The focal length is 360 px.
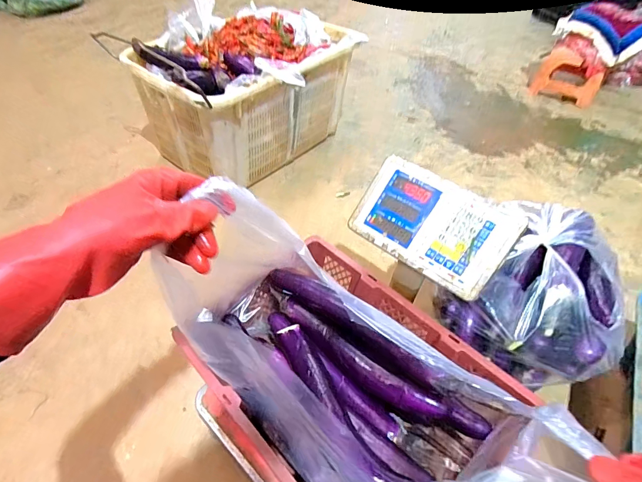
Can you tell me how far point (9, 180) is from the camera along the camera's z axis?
3.981ft

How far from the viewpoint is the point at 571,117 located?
152.3cm

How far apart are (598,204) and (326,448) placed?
46.62 inches

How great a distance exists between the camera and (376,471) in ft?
1.434

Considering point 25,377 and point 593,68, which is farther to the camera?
point 593,68

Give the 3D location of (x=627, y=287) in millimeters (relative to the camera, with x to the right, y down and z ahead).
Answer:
(779, 120, 1025)

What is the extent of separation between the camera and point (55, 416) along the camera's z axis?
651 mm

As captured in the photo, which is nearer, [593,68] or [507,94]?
[593,68]

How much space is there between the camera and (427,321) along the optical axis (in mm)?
641

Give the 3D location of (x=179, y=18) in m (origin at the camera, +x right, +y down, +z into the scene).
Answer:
(-0.430, -0.673, 1.060)

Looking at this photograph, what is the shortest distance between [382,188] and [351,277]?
185 millimetres

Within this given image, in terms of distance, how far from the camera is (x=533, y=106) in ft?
5.255

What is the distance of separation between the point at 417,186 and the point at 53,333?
0.805 m

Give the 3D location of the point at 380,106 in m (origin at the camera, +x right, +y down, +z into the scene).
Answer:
(0.242, -0.566, 1.560)

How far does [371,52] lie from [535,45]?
819mm

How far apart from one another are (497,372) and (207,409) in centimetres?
47.5

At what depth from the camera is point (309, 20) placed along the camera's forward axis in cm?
119.8

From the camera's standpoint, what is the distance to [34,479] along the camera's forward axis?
0.582 m

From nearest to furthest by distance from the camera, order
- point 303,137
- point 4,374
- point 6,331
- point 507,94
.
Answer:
point 6,331 → point 4,374 → point 303,137 → point 507,94

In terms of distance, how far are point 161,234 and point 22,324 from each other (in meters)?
0.097

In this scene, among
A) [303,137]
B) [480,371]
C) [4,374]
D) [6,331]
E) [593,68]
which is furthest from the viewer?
[593,68]

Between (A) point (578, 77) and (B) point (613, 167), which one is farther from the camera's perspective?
(A) point (578, 77)

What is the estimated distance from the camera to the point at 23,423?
63.2cm
